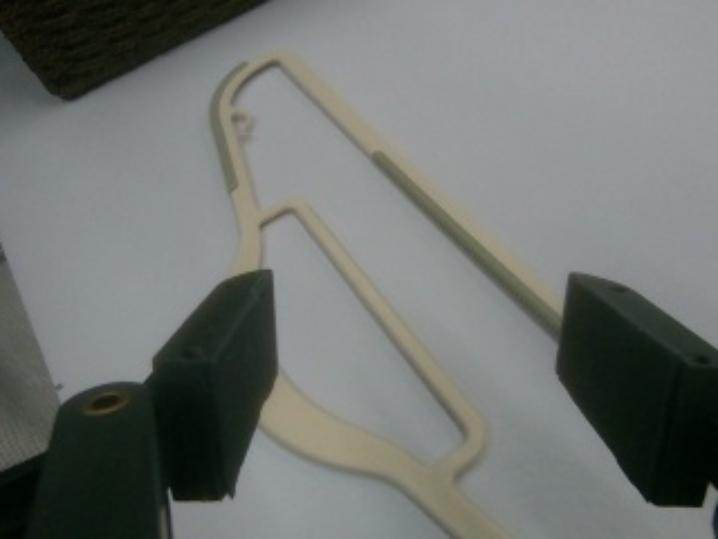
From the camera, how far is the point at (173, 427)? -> 0.069 metres.
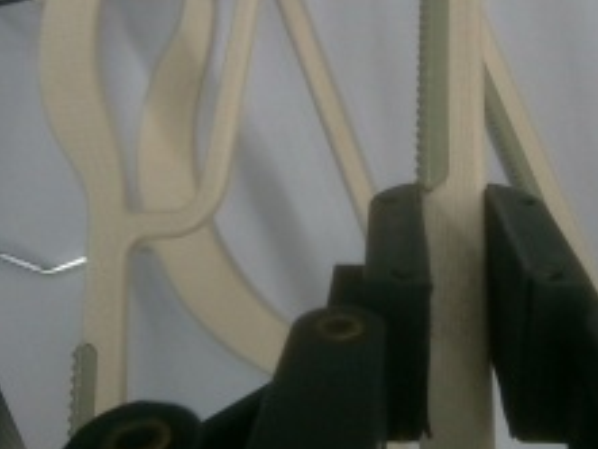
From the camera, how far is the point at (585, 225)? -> 0.184 metres.
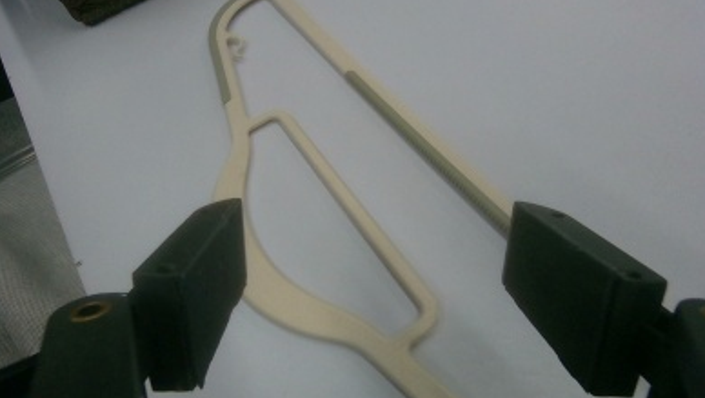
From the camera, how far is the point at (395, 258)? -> 0.182 metres.
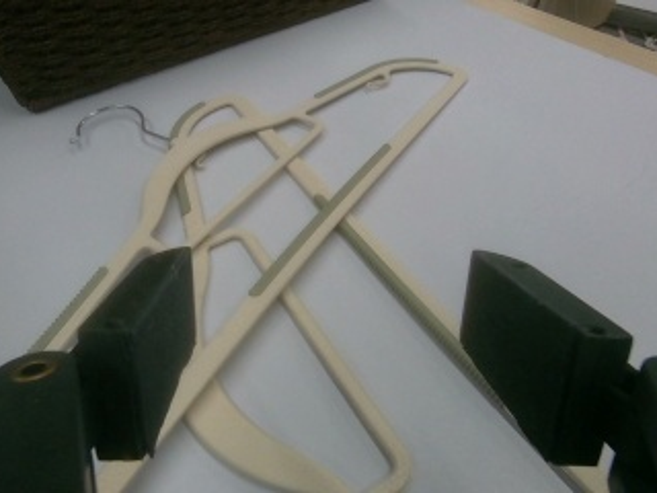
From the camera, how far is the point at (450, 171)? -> 0.299 metres.
